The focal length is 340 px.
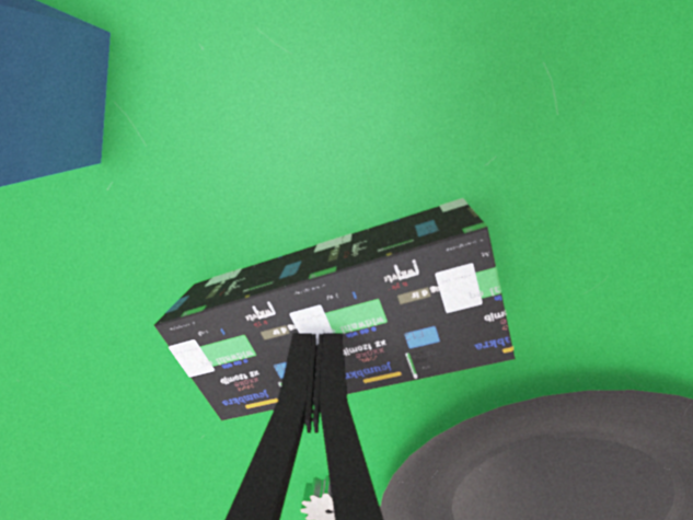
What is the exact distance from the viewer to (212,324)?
0.486ft

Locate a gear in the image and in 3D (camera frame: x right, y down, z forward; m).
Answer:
(318,500), at (-0.020, 0.171, 0.241)

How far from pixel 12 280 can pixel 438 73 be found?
0.25 m

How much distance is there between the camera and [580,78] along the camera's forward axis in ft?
0.43

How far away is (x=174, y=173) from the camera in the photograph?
16.1 centimetres

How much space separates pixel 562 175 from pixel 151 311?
22.3cm

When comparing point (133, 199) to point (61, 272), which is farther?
point (61, 272)

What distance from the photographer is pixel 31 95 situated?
0.12 meters

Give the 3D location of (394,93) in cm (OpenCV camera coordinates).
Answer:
(2.0, -6.8, 14.0)

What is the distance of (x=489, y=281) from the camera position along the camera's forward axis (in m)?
0.13

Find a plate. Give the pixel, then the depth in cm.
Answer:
[556,463], 22.0 cm

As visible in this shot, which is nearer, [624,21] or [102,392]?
[624,21]

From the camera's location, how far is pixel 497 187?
0.501 feet

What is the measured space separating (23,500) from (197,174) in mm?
356

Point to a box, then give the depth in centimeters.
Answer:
(356, 289), 13.5 centimeters

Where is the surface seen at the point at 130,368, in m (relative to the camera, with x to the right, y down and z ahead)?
(-0.139, 0.070, 0.218)

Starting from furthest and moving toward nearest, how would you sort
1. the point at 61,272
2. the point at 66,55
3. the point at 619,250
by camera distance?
the point at 61,272 → the point at 619,250 → the point at 66,55

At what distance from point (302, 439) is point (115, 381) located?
0.428ft

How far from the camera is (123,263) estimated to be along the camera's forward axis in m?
0.18

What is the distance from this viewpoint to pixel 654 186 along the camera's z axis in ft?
0.48
